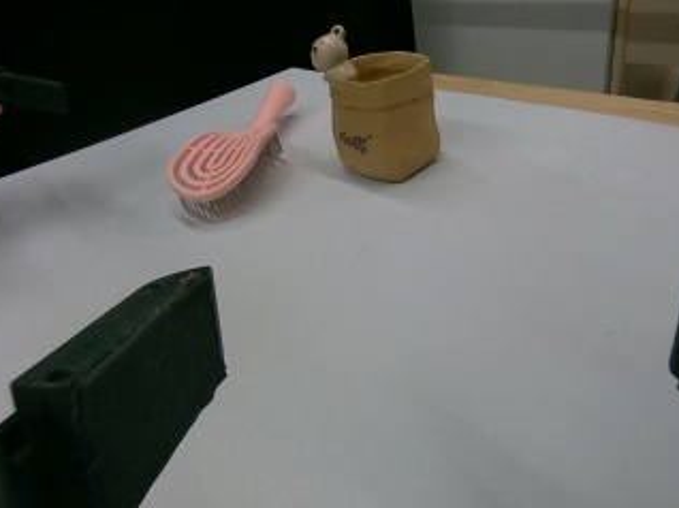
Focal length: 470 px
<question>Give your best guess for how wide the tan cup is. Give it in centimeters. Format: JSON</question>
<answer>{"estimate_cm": 7.4}</answer>
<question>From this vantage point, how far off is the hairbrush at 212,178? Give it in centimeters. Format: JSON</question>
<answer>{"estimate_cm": 34.2}</answer>
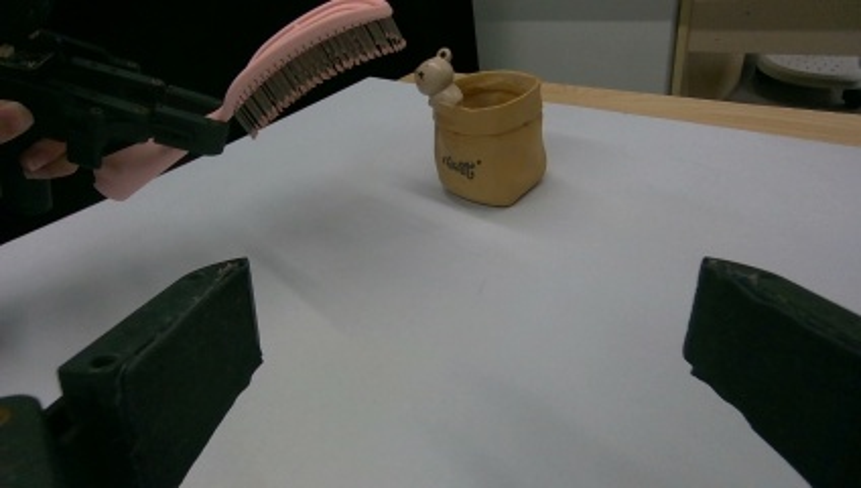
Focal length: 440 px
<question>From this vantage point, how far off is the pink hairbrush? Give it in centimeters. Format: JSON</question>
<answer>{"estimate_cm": 25.1}</answer>
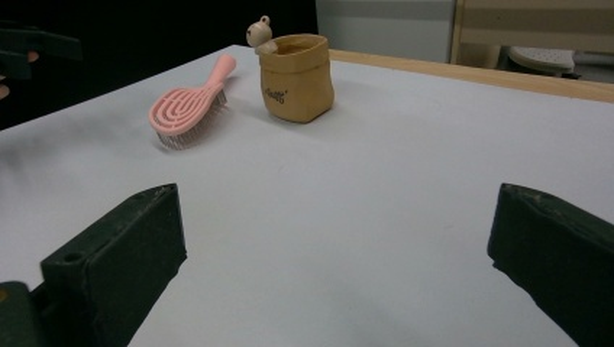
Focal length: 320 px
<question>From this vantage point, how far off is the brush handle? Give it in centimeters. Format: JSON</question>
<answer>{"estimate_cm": 48.3}</answer>
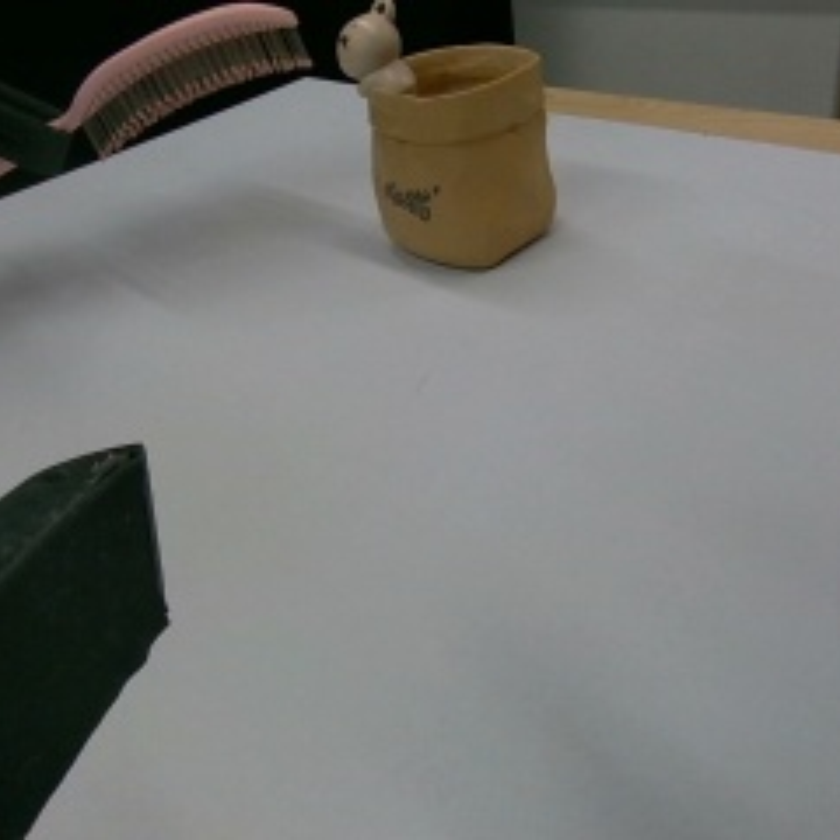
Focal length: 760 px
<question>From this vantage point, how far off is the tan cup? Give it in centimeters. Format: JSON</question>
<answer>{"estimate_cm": 30.9}</answer>
